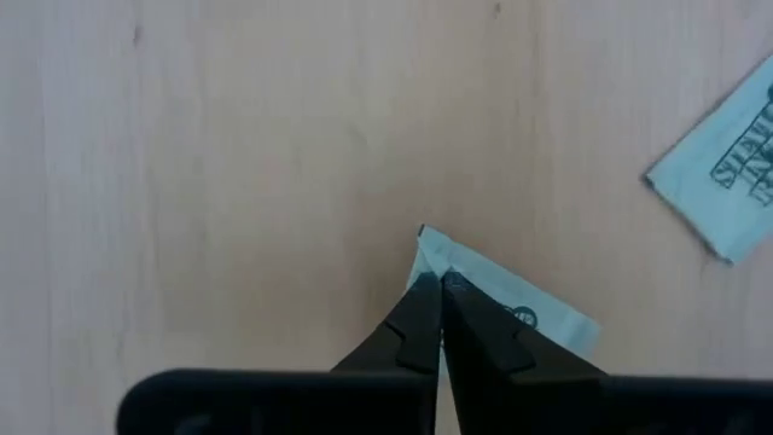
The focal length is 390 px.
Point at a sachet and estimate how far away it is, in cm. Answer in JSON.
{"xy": [545, 317], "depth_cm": 11.0}
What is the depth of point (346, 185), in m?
0.11
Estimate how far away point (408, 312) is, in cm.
7.9
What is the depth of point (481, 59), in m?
0.11
